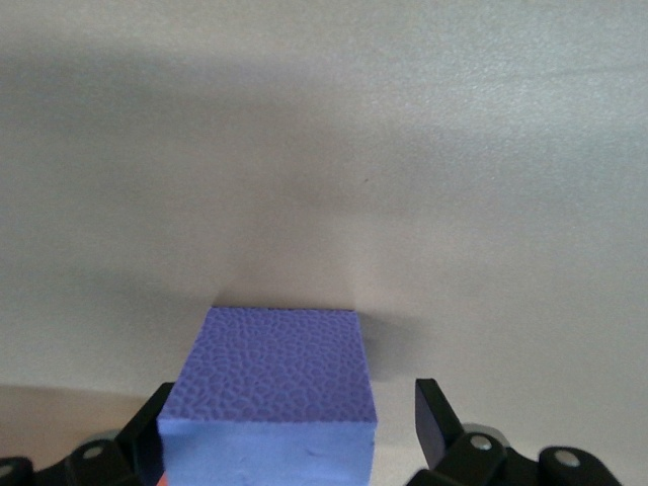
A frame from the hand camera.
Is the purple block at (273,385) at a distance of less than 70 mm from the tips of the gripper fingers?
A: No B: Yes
B

